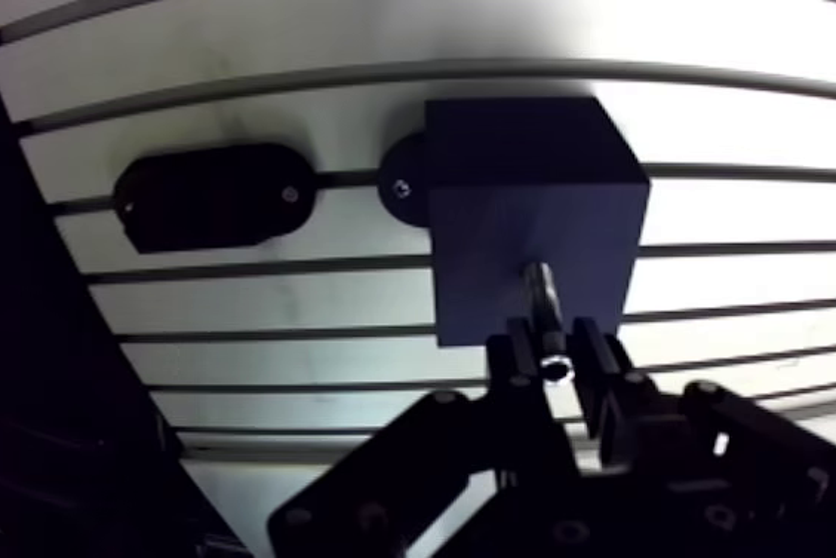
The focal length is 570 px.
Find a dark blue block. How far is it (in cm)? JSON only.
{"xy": [529, 208], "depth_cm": 18.4}
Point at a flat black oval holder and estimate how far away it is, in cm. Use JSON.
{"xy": [211, 195], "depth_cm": 23.7}
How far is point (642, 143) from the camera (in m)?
0.24
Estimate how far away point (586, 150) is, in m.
0.20
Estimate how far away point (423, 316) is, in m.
0.31
